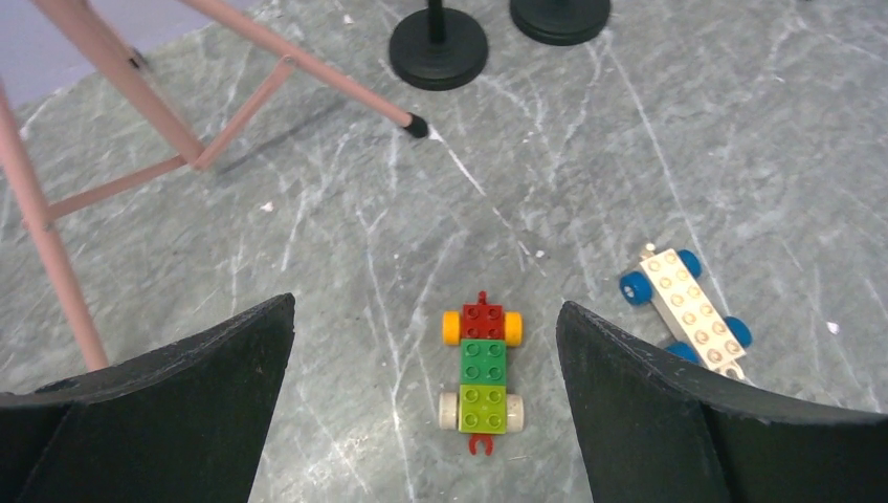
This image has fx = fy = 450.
Q1. The tripod at pixel (93,37), relative to the gripper: left side or right side? Use a full sentence.
A1. Relative to the end effector, the tripod at pixel (93,37) falls on the left.

Q2. Tell me the distance from the camera to the tripod at pixel (93,37). Use cm. No need to be exact. Use a full sentence.
A2. The camera's distance to the tripod at pixel (93,37) comes out to 28 cm.

